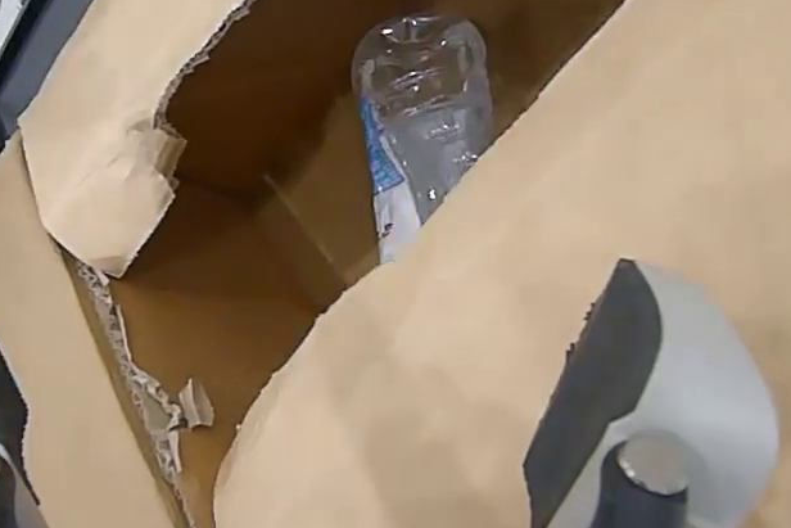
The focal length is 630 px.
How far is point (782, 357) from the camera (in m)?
0.105
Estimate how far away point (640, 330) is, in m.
0.087
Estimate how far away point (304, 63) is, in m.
0.342
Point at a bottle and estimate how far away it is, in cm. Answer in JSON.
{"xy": [416, 71], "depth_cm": 30.1}
